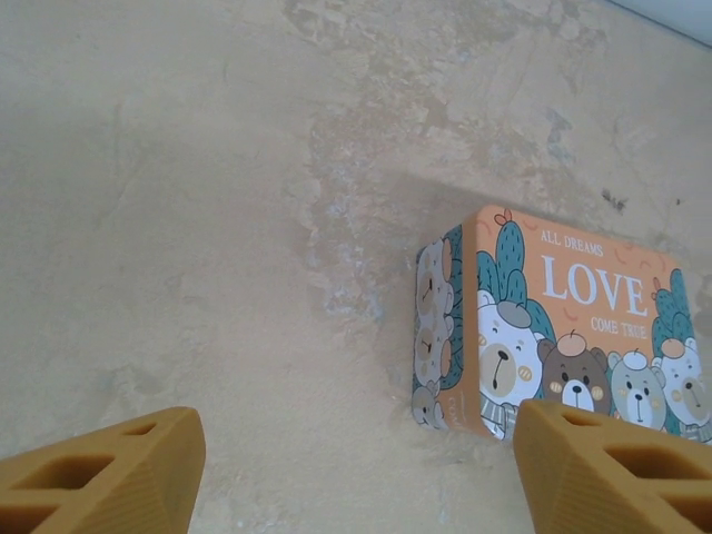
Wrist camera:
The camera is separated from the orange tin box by 23.6 centimetres.
